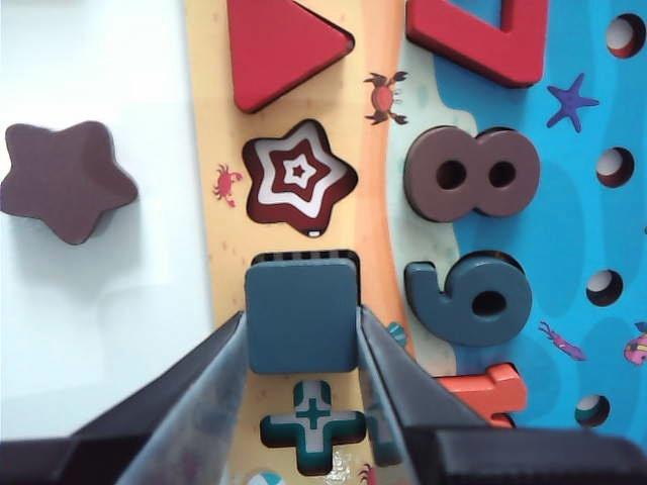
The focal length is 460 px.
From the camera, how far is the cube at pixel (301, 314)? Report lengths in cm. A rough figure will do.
13 cm
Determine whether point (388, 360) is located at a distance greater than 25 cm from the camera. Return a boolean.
False
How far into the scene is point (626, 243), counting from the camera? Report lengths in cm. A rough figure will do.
15 cm
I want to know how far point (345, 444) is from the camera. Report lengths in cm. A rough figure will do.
16 cm
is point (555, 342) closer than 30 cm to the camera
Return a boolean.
True
